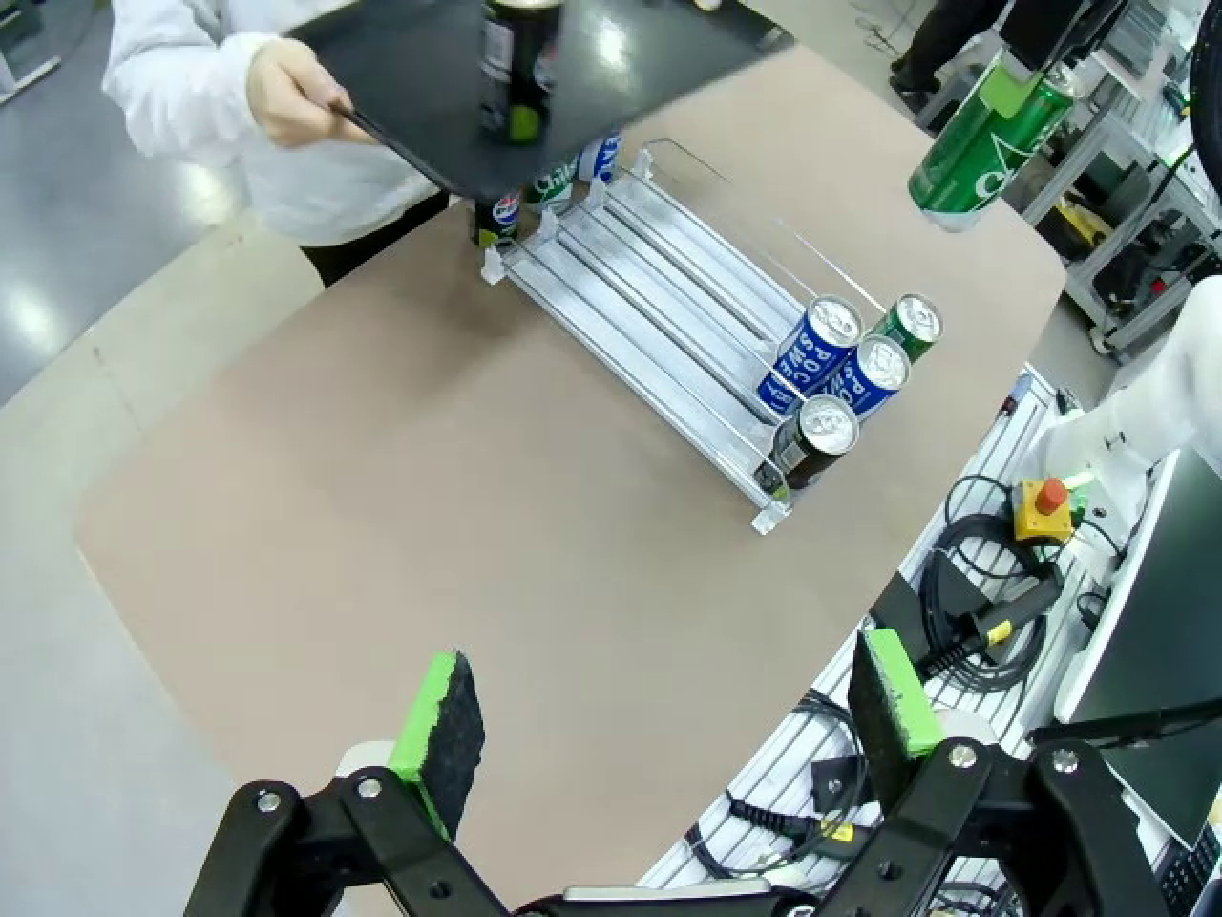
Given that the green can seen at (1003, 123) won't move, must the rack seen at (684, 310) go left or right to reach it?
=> right
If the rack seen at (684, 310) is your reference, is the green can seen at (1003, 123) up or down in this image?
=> up
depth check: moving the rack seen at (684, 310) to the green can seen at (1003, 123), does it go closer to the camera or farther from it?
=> closer
